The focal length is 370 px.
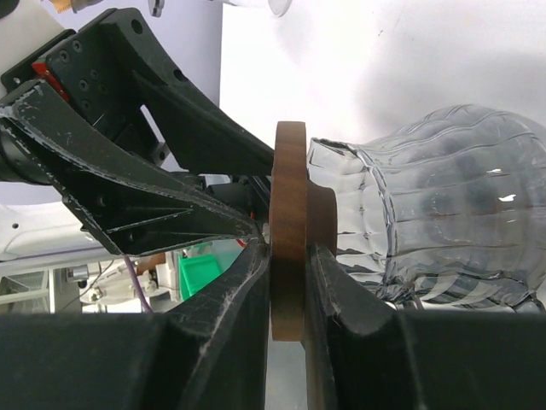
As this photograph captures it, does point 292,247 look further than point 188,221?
No

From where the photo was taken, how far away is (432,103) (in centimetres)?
22.7

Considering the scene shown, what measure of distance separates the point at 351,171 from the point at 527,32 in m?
0.11

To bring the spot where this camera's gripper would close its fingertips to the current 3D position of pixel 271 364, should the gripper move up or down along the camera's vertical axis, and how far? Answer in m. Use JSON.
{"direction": "down", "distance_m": 0.223}

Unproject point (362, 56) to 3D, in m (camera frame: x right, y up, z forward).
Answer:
(0.072, 0.118, 0.289)

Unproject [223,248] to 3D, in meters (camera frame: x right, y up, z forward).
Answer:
(-0.106, -0.095, 0.803)

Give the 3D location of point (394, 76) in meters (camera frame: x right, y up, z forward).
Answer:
(0.087, 0.092, 0.256)

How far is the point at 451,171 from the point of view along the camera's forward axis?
0.491 ft

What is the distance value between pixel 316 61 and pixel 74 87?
238 millimetres

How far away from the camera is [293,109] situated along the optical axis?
41.6cm

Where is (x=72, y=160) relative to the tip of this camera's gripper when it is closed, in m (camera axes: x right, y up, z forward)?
(-0.093, 0.037, 0.013)

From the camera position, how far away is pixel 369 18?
0.28m

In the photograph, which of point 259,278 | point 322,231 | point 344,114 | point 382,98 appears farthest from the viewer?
point 344,114

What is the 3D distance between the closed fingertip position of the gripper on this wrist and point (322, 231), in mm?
15

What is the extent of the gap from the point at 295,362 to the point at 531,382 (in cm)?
49.2

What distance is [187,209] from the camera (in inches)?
7.55

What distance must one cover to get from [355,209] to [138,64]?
0.14 m

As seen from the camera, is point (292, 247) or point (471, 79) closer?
point (292, 247)

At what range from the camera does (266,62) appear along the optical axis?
0.48m

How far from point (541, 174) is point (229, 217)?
0.476 feet

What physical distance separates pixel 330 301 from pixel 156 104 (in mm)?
173

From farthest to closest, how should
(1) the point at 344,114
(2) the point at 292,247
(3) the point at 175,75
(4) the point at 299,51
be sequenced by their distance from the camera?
(4) the point at 299,51 > (1) the point at 344,114 > (3) the point at 175,75 > (2) the point at 292,247

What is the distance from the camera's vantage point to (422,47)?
0.23m

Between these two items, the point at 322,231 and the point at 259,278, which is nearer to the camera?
the point at 259,278

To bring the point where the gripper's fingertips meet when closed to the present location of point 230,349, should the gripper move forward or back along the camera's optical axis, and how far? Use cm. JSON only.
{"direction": "back", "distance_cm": 9.3}

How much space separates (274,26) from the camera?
44.3 centimetres

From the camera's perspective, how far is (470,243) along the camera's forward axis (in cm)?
14.5
